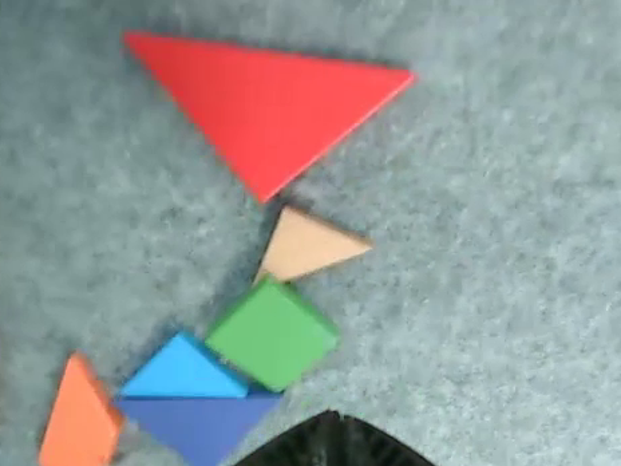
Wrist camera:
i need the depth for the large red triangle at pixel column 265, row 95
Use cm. 19.9
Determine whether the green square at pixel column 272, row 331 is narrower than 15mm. nope
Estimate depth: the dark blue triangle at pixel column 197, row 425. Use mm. 235
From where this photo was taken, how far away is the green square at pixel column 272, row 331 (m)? 0.219
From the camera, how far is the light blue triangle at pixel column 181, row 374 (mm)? 227
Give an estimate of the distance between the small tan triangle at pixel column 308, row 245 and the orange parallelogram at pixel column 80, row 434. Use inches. 4.6
